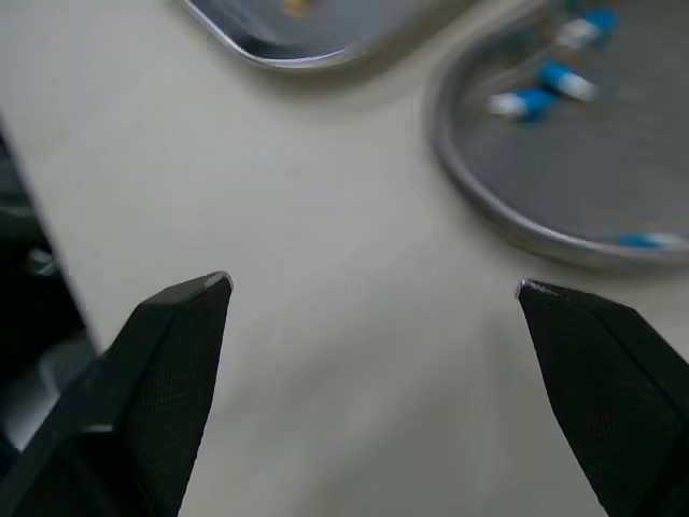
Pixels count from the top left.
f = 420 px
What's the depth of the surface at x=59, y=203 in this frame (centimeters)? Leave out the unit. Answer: 18.6
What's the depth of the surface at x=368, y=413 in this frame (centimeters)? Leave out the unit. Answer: 11.8
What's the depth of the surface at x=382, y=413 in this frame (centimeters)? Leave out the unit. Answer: 11.8
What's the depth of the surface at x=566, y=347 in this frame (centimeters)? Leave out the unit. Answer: 8.2
